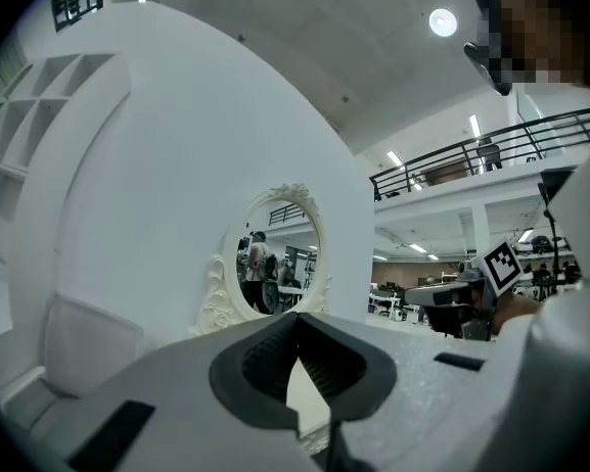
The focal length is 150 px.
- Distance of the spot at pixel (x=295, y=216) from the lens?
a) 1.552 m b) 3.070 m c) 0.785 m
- c
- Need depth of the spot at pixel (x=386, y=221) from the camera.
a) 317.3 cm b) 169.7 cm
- a
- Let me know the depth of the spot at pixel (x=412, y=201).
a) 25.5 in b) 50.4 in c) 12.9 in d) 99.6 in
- d
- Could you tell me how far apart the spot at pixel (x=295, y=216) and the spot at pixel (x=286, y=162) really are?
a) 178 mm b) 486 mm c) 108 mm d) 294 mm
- d
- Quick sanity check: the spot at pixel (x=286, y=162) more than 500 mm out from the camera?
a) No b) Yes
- b
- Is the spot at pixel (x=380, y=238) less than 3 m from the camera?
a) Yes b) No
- b
